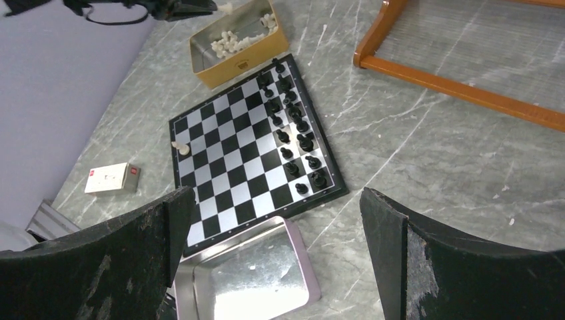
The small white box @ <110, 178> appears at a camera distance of 57.0 cm.
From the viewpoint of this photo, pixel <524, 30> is 39.6 cm away.
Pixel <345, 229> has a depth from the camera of 39.7 cm.
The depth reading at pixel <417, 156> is 39.4 cm.
